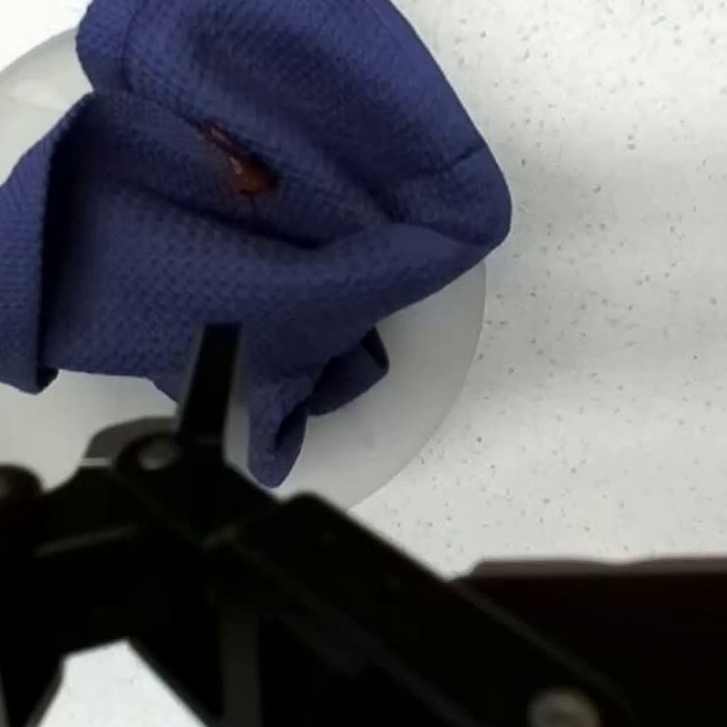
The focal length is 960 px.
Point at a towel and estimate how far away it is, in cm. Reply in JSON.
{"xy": [263, 270], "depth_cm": 31.3}
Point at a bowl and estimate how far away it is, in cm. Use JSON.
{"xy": [427, 374], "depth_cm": 42.1}
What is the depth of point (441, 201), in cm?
34.0
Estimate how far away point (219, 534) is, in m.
0.095
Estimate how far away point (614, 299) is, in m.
0.446
